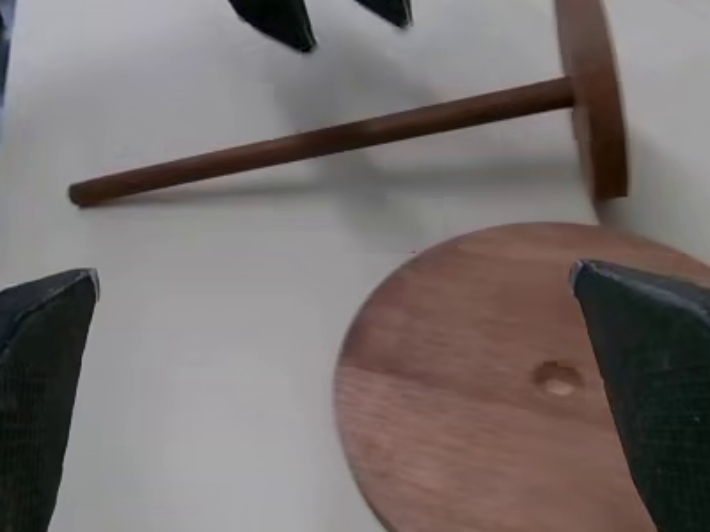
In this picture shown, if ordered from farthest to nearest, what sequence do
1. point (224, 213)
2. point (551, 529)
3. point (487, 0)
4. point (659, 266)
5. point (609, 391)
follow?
1. point (487, 0)
2. point (224, 213)
3. point (659, 266)
4. point (551, 529)
5. point (609, 391)

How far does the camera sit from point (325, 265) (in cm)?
29.1

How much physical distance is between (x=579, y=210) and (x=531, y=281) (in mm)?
54

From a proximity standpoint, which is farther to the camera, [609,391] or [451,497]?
[451,497]

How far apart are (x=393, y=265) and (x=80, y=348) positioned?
0.668ft

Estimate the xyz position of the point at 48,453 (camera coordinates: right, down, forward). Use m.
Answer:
(-0.035, 0.022, 0.078)

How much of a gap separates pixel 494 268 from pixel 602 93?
71 millimetres

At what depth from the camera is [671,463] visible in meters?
0.084

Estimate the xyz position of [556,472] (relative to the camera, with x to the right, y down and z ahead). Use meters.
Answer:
(0.056, 0.058, 0.208)

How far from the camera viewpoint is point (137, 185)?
0.330 meters

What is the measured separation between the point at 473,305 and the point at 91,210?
0.199m

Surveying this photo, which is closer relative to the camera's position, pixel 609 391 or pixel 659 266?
pixel 609 391

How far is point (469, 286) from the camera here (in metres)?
0.258

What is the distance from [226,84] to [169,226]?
0.120 metres

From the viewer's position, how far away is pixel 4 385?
0.216 ft

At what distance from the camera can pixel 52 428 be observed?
0.079 meters

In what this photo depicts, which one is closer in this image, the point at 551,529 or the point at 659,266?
the point at 551,529

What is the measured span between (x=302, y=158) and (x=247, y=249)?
0.047m

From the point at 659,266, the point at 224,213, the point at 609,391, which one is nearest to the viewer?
the point at 609,391

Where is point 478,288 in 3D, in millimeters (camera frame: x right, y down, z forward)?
(43, 8, 256)

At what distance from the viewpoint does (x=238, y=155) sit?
312 millimetres

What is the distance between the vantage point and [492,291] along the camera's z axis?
255 mm

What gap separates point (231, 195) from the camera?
1.083ft
